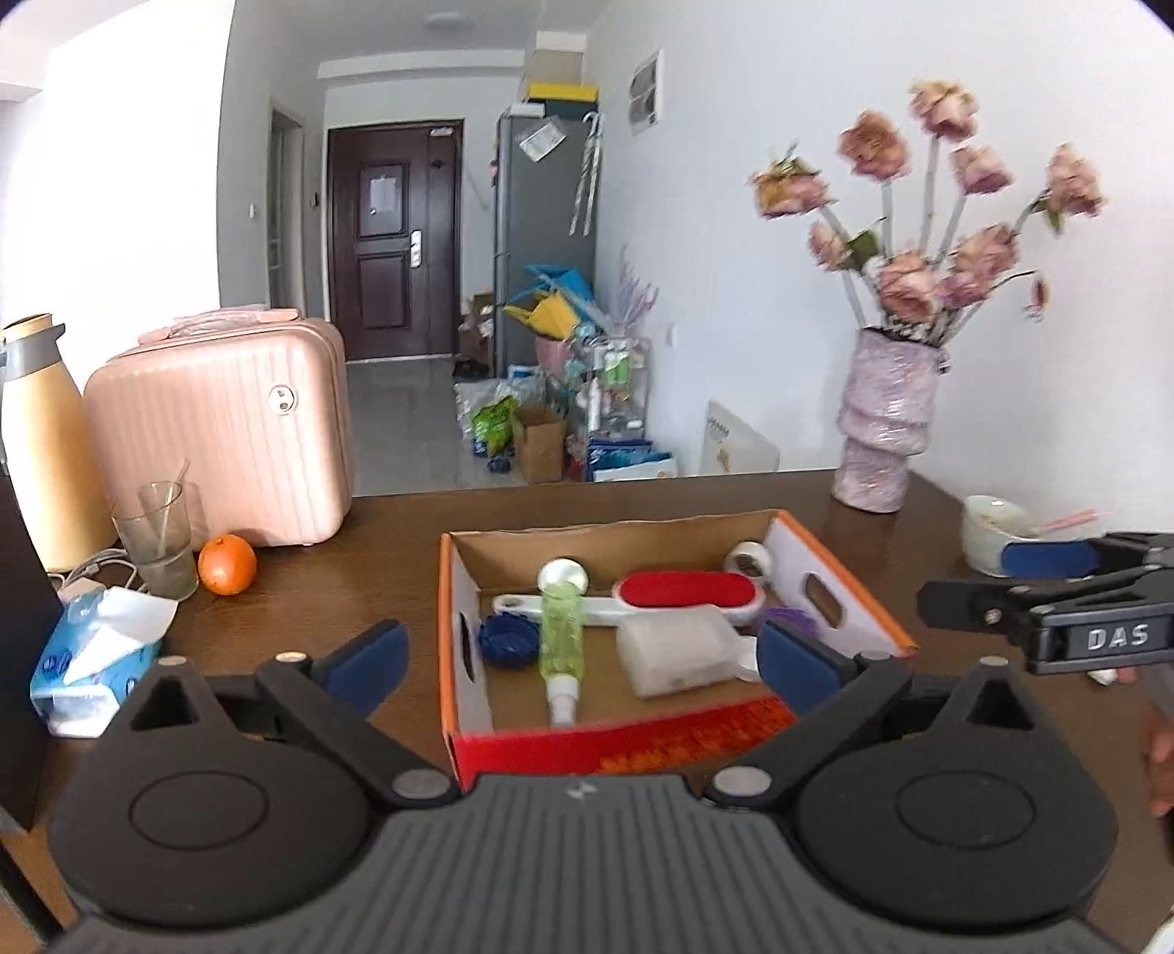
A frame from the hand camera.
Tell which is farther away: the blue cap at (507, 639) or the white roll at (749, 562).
The more distant is the white roll.

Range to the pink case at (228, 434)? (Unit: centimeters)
It's 46.1cm away.

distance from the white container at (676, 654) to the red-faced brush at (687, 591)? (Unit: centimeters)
Around 8.9cm.

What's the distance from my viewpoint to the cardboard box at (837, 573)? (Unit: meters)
Looks like 0.432m.

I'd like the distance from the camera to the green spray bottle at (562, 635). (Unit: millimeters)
407mm, roughly.

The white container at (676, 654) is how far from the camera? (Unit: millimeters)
Approximately 385mm.

